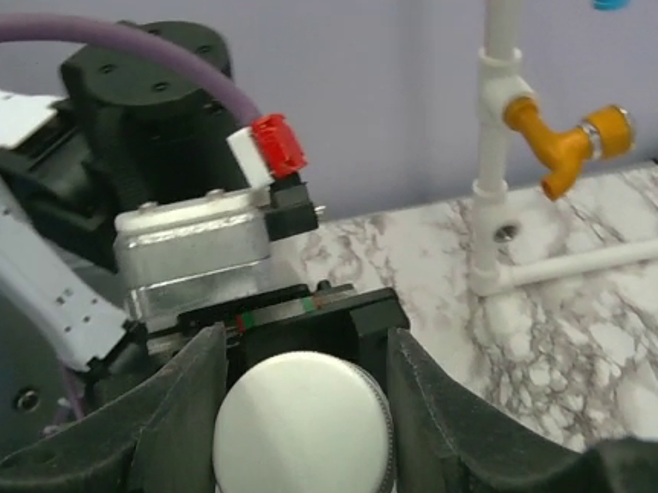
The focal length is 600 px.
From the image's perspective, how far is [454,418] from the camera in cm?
8.6

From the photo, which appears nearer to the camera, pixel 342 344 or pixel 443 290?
pixel 342 344

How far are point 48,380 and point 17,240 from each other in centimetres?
28.5

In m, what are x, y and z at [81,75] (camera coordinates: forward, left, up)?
(0.231, 0.095, 0.065)

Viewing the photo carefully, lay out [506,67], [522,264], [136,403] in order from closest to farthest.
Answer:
[136,403] → [506,67] → [522,264]

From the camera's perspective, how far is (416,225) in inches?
32.65

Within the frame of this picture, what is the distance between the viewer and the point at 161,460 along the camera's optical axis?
0.298 ft

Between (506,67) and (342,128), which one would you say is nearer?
(506,67)

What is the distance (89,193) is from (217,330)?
179 mm

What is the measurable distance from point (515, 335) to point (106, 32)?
61.2 centimetres

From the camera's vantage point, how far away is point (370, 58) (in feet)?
2.349

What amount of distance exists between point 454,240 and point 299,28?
0.334m

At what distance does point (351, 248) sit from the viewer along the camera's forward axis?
81.6cm

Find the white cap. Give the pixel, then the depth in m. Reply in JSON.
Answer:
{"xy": [303, 451], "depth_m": 0.117}

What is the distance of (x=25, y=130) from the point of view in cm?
32.3

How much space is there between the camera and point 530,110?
0.480 meters

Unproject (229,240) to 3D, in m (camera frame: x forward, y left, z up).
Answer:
(0.166, 0.027, 0.002)

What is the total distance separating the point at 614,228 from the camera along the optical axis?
2.561 feet
